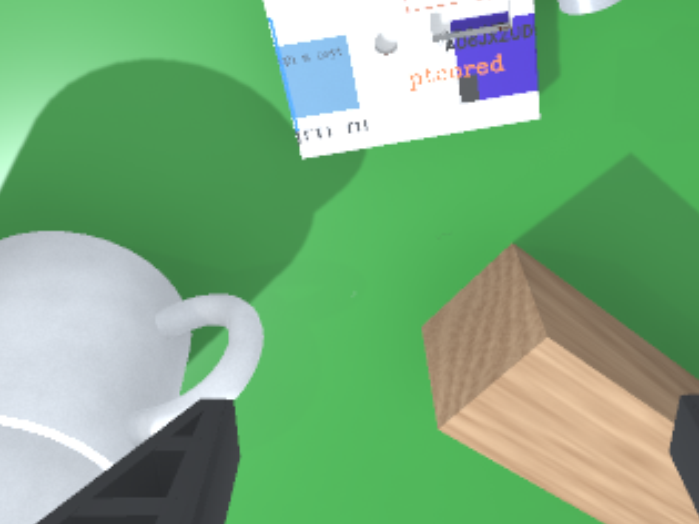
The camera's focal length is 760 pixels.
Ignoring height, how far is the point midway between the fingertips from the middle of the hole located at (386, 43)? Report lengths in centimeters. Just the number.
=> 1.0
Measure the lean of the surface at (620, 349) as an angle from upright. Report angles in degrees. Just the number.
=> 0
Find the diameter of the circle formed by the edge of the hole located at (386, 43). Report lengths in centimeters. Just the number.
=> 0.7
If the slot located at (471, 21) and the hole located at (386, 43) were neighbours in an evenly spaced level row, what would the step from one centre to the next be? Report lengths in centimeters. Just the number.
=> 2.4
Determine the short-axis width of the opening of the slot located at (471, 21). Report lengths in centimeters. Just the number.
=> 0.8
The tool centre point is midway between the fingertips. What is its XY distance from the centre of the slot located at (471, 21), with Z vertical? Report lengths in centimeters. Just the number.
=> 2.7
